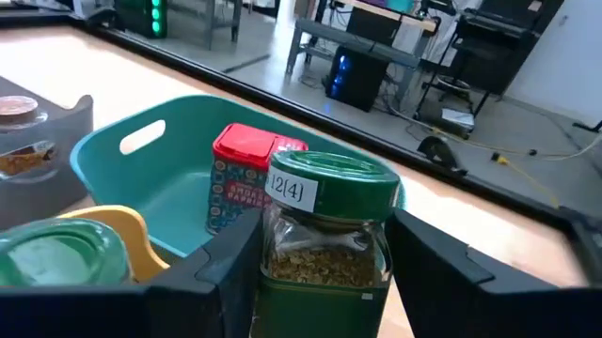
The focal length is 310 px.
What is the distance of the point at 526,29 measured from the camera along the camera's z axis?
2.77m

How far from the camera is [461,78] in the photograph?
3.53 m

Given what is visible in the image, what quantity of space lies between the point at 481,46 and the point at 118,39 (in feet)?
12.10

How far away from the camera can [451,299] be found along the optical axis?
0.07m

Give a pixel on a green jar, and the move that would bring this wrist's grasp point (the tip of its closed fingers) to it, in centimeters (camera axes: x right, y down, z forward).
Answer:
(328, 221), offset (-0.2, -0.4, -2.2)

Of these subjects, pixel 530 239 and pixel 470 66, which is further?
pixel 470 66

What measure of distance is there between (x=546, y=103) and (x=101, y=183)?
16.490 ft

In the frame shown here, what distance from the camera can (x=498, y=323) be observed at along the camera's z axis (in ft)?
0.18

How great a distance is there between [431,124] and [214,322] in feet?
10.13

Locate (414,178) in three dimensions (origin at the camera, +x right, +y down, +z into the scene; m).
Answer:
(0.149, 0.011, 0.392)

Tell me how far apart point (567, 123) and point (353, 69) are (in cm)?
275.4

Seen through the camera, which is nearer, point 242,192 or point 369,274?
point 369,274

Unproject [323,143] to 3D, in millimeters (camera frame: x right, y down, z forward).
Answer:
(21, -23, 260)

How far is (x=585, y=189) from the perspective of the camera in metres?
2.35

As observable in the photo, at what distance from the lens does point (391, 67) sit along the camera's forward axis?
327.8cm

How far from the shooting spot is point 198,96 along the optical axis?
27.7cm

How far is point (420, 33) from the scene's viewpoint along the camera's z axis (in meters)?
2.98

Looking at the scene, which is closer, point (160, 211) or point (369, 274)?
point (369, 274)
